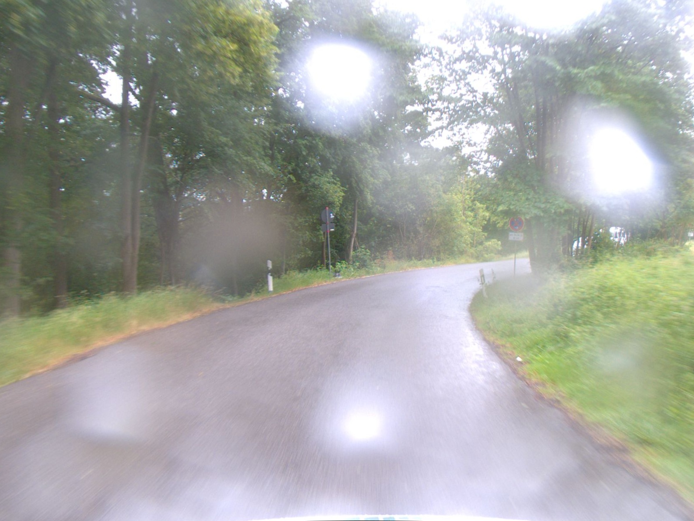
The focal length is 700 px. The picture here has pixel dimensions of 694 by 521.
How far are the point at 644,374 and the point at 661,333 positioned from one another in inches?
19.0

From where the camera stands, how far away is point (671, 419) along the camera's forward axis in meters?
6.41

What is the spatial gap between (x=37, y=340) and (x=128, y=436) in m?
4.58

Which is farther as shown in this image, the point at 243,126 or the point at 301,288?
the point at 243,126

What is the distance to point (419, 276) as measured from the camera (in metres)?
33.3

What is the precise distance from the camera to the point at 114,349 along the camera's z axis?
10.2 m

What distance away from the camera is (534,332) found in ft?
38.5

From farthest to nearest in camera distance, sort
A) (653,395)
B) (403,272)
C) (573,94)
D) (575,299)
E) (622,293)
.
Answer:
(403,272) > (573,94) > (575,299) > (622,293) > (653,395)

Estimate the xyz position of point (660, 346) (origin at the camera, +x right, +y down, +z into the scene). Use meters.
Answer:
(3.72, 0.97, 8.24)

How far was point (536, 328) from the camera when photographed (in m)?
12.6

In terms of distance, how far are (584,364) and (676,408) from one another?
2.30 meters

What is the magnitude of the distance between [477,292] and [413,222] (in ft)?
98.1

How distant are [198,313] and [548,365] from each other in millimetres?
8993

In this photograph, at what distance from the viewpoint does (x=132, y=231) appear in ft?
74.1

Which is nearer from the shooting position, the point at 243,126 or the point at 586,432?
the point at 586,432

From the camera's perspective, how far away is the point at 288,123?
31.9 meters

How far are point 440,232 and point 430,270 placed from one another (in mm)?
18119

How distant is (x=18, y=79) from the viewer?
17.0 meters

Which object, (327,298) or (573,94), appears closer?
(573,94)

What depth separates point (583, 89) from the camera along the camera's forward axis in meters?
16.1

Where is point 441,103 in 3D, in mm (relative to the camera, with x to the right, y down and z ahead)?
(2501, -3955, 18433)

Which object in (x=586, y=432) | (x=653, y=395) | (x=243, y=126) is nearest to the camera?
(x=586, y=432)

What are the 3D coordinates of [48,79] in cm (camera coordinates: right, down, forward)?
(-790, -457, 1867)
